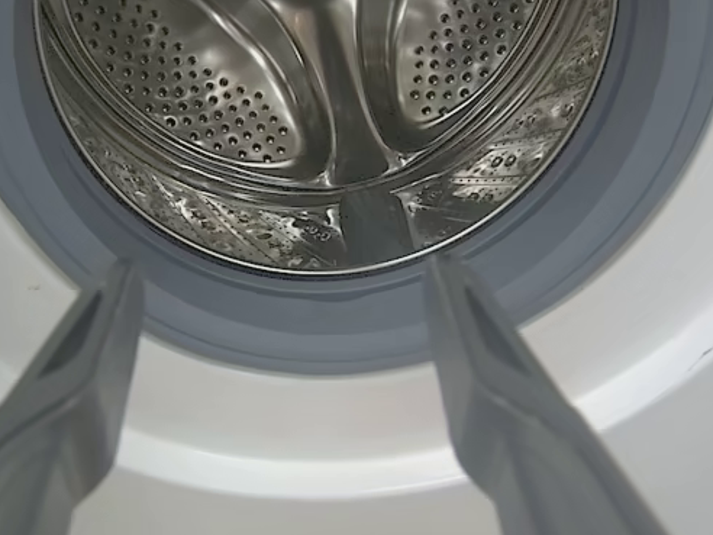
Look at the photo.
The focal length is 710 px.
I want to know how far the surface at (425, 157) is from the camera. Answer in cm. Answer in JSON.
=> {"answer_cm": 76.1}
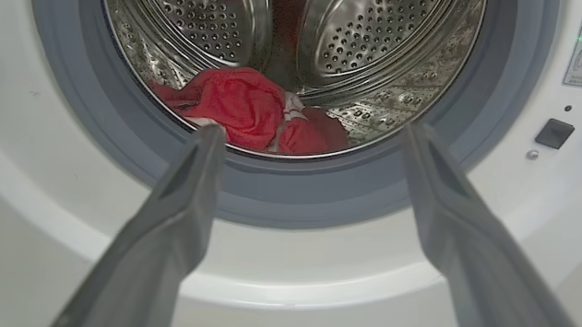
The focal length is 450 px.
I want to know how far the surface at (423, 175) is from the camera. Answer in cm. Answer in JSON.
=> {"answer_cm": 8.9}
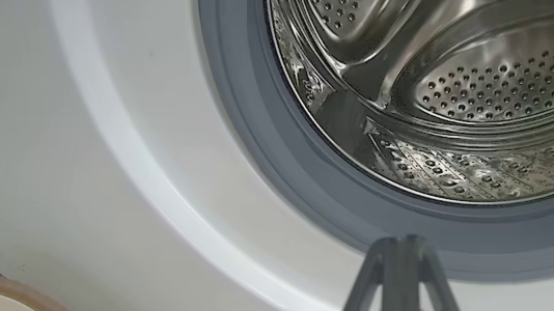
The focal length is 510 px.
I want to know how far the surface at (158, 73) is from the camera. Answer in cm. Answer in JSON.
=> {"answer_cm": 36.6}
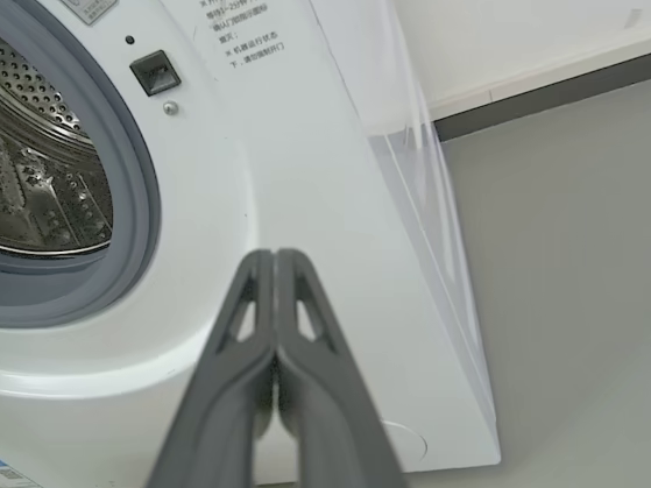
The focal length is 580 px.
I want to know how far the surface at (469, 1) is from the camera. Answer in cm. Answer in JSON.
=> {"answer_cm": 85.0}
